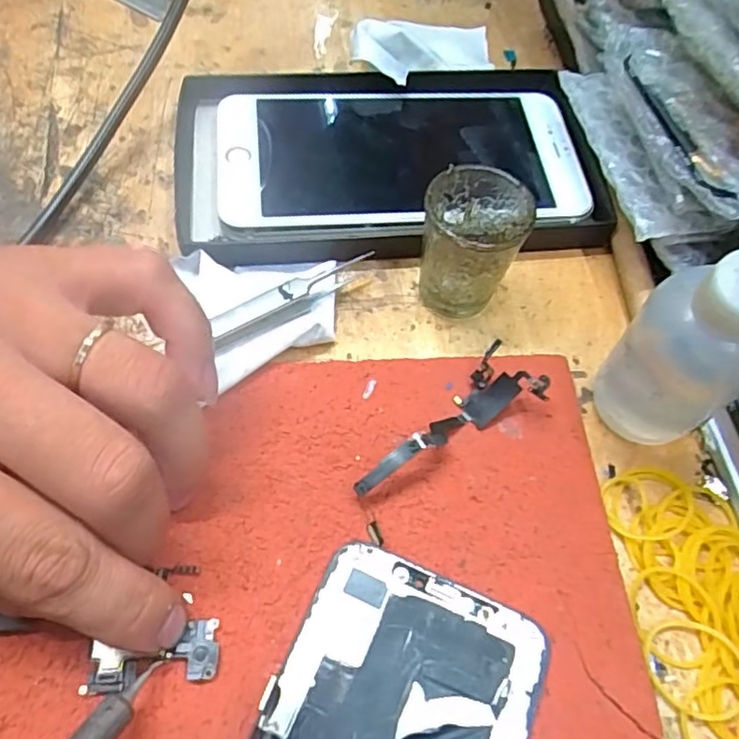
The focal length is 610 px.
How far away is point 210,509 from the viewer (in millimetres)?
193

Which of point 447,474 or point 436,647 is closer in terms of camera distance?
point 436,647

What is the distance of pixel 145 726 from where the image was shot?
16.4 cm

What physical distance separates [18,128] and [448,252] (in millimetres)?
206

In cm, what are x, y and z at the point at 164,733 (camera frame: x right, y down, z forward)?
(-5.5, 9.7, 16.4)

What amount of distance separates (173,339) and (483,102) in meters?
0.192

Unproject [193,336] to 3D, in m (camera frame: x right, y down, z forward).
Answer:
(-0.050, -0.009, 0.173)

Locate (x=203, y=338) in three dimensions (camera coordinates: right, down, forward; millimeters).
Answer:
(-48, -9, 176)

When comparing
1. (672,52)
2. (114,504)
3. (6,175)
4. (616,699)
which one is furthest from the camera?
(6,175)

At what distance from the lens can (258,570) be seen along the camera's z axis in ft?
0.607

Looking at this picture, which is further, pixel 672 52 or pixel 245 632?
pixel 672 52

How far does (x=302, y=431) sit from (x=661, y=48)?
18.3 cm

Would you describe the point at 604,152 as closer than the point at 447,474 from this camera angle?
No

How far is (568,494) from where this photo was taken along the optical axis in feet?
0.656

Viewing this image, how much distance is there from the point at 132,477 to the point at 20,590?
0.108ft

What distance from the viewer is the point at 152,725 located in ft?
0.538

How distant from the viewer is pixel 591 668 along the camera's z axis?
0.176 metres

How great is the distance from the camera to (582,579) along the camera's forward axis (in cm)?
18.8

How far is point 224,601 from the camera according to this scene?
0.592 ft

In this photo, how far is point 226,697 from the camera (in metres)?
0.168

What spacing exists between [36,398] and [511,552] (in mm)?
140

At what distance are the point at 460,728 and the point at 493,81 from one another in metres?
0.257

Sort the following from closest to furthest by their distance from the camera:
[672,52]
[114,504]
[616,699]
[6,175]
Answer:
1. [114,504]
2. [616,699]
3. [672,52]
4. [6,175]
